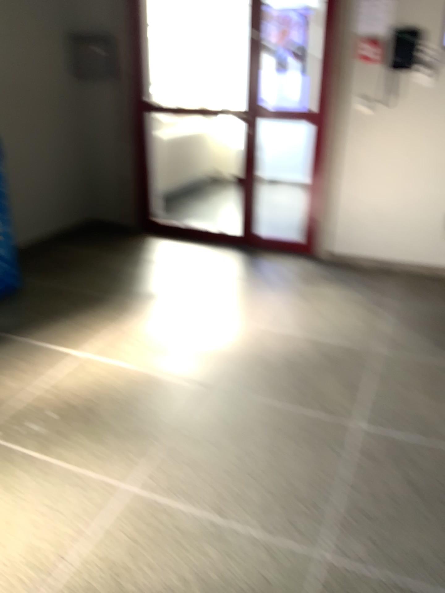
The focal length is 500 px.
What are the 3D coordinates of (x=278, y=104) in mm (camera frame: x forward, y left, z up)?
(3725, -409, 1426)

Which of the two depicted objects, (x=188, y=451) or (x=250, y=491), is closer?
(x=250, y=491)

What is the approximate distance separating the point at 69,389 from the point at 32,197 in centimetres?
218

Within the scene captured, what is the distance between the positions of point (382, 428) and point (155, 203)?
3.27 meters

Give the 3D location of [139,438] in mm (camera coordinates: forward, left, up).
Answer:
(2012, 341, -578)

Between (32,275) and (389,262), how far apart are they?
2635 millimetres

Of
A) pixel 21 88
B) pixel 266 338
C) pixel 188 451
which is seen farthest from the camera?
pixel 21 88

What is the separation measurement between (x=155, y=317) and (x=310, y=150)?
69.9 inches

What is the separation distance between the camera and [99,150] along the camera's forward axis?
14.8ft

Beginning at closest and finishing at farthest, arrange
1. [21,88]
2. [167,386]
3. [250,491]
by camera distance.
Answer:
[250,491] < [167,386] < [21,88]

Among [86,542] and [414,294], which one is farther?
[414,294]

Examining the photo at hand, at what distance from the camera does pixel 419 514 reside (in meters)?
1.68

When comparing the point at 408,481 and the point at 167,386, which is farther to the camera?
the point at 167,386

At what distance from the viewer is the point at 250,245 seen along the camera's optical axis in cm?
425

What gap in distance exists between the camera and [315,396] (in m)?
2.30

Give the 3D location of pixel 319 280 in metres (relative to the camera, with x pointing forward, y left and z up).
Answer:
(3.62, -0.70, 0.11)

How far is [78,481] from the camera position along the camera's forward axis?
1.78 metres

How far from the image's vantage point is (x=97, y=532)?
159 centimetres

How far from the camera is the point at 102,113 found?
4.37 metres

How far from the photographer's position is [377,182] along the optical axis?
3.62 metres

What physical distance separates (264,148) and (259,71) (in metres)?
0.55

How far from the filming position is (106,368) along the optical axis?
2.49 m

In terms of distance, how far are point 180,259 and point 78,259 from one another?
80cm
